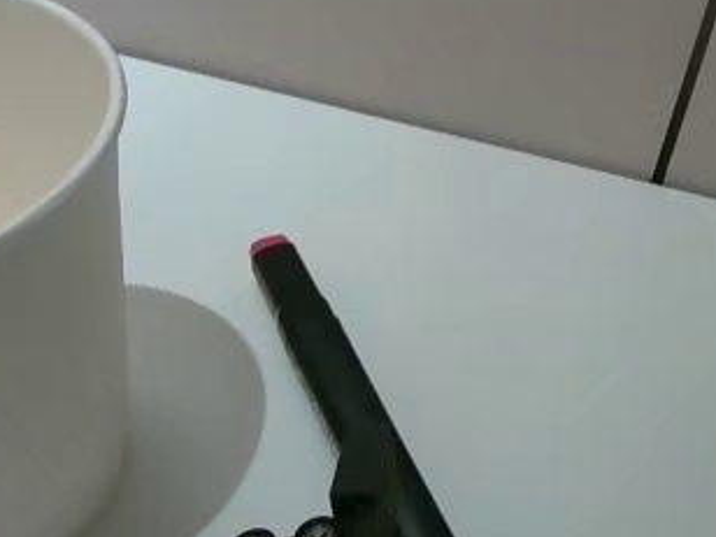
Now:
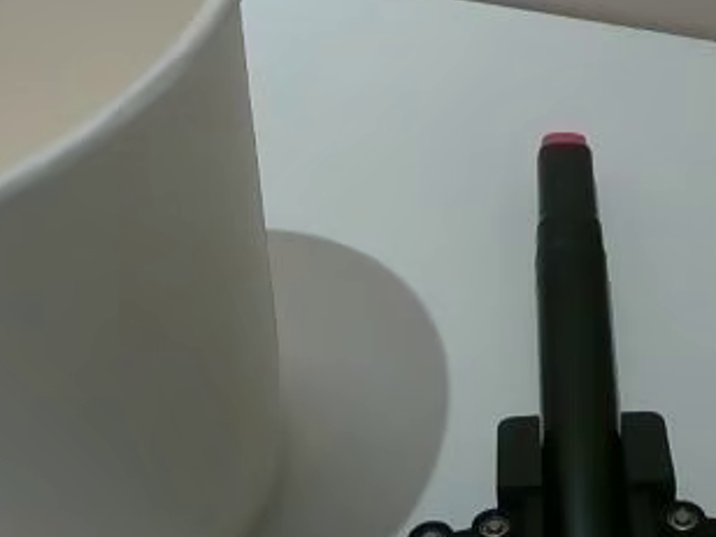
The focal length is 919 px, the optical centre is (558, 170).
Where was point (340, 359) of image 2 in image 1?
[179, 388]
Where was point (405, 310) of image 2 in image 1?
[237, 352]
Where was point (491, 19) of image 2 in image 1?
[339, 119]
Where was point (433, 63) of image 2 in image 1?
[285, 153]
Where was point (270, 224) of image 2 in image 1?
[133, 277]
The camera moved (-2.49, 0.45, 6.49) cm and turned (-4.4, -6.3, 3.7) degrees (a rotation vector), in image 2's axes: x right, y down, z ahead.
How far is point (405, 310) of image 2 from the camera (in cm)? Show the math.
Same point in image 1: (237, 352)
Lens distortion: small
Without the rotation = (237, 352) rotated by (4.4, 6.3, -3.7) degrees = (359, 291)
Parallax in x = 359 - 405 = -46 px
Pixels from centre = 359 - 558 = -199 px
Depth = (focal length * move right - pixels from centre * move ahead) / parallax = (919 * (-2.49) - (-199) * 6.49) / (-46) = (-2288.31 - (-1291.51)) / (-46) = -996.8 / (-46) = 21.7 cm
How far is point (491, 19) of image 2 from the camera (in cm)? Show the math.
Same point in image 1: (339, 119)
Lens distortion: small
Without the rotation = (339, 119) rotated by (4.4, 6.3, -3.7) degrees = (437, 60)
Parallax in x = 437 - 491 = -54 px
Pixels from centre = 437 - 558 = -121 px
Depth = (focal length * move right - pixels from centre * move ahead) / parallax = (919 * (-2.49) - (-121) * 6.49) / (-54) = (-2288.31 - (-785.29)) / (-54) = -1503.02 / (-54) = 27.8 cm
